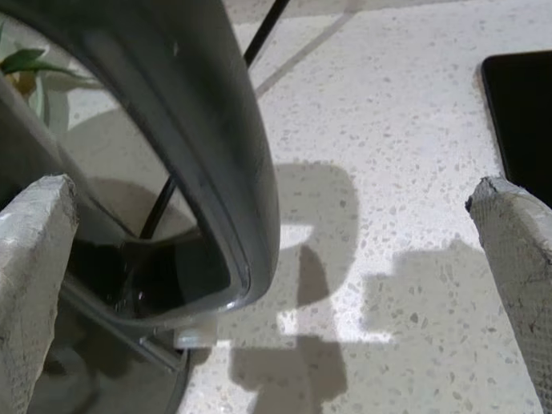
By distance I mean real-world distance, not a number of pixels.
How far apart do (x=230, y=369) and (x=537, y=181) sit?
7.19 inches

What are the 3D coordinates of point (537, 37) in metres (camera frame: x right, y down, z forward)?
(0.155, -0.102, 0.329)

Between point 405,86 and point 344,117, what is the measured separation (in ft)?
0.137

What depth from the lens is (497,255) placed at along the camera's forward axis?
11.2 cm

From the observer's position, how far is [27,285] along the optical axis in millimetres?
87

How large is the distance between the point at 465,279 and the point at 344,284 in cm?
5.8

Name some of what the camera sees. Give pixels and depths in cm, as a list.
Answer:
- counter (396, 247): 27.2 cm

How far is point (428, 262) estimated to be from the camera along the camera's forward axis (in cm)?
26.7

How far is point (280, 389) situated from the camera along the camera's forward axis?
0.795ft

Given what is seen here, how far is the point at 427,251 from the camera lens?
0.886 feet

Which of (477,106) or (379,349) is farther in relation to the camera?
(477,106)

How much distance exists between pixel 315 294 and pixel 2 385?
0.648ft

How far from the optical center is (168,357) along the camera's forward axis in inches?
9.20

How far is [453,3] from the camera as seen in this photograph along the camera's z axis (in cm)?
34.8

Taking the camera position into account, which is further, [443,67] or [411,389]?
[443,67]

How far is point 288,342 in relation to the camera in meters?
0.253

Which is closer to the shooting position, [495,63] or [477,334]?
[477,334]

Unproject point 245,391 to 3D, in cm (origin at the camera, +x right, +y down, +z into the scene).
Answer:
(-1.5, 8.7, 24.2)
